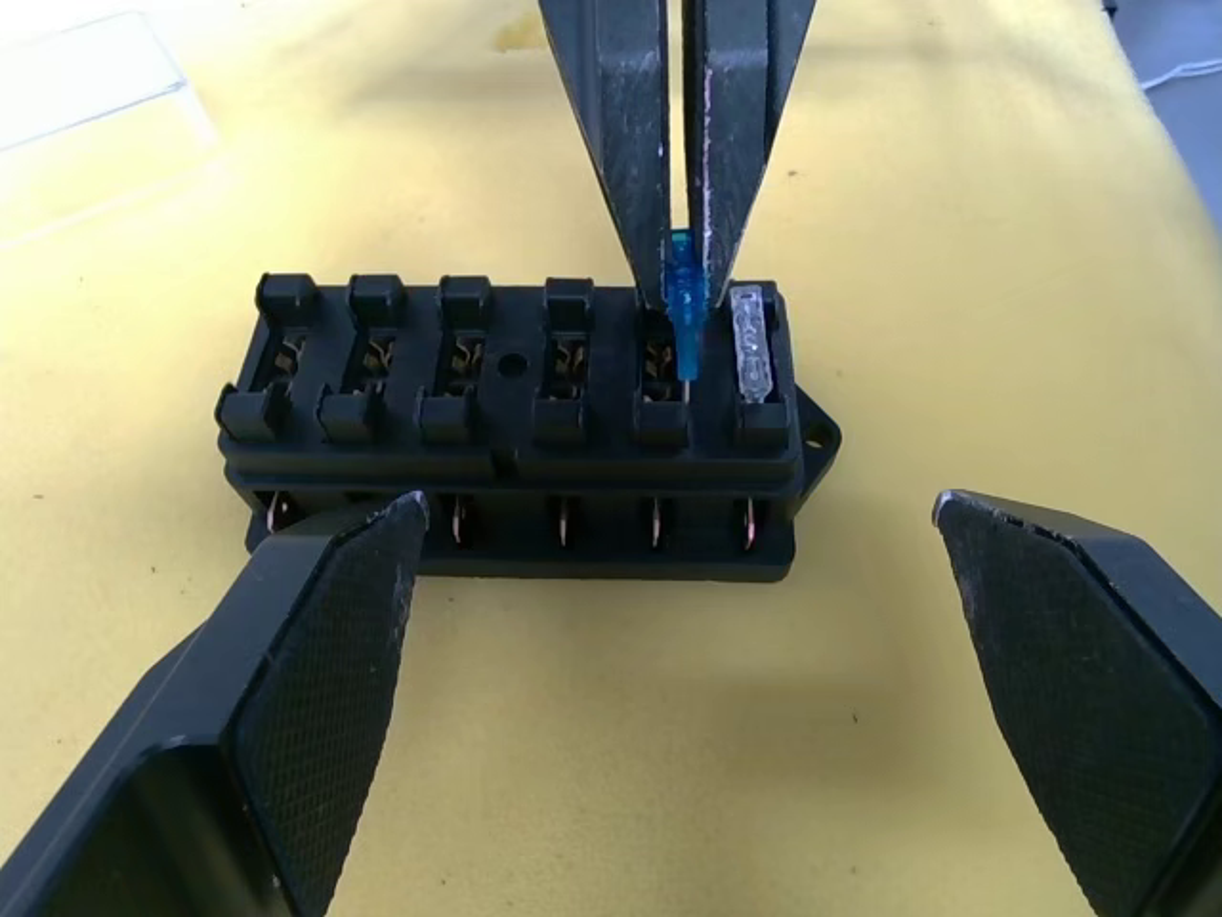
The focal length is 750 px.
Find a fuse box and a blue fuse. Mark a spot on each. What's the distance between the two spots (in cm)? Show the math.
Fuse box: at (526, 411), depth ~ 11.2 cm
Blue fuse: at (684, 306), depth ~ 10.1 cm
Gap in the image plane ~ 2.6 cm
Depth gap = 11.2 - 10.1 = 1.1 cm
Straight-line distance = sqrt(gap in the image plane**2 + depth gap**2) = sqrt(2.6**2 + 1.1**2) = 2.8 cm
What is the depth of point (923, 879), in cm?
9.6
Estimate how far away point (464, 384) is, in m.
0.118
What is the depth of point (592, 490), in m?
0.110
